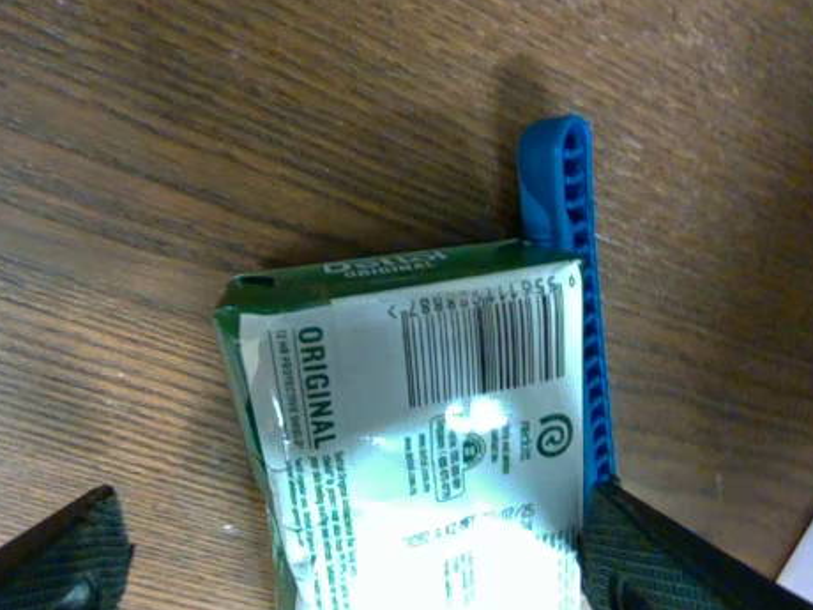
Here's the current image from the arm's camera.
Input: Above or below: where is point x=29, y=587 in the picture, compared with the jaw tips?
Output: below
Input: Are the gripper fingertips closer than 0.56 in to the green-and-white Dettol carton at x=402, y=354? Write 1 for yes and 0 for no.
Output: 0
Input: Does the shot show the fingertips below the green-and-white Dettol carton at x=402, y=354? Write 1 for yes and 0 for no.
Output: 1
